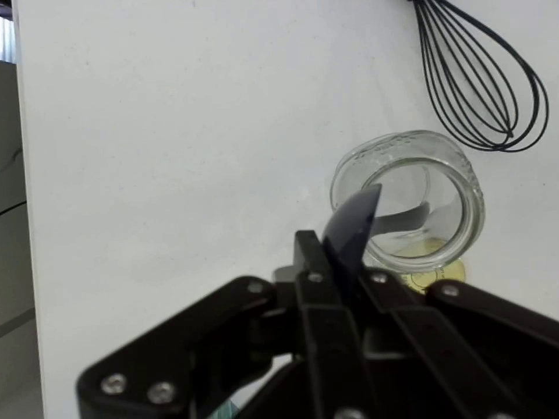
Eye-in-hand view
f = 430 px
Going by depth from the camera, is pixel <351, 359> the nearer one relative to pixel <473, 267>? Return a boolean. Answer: true
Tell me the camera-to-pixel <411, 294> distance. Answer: That's 125 mm.
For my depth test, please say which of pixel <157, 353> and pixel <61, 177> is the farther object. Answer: Farther: pixel <61, 177>
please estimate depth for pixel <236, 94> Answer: 406 mm.
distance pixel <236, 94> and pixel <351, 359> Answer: Close to 353 mm.
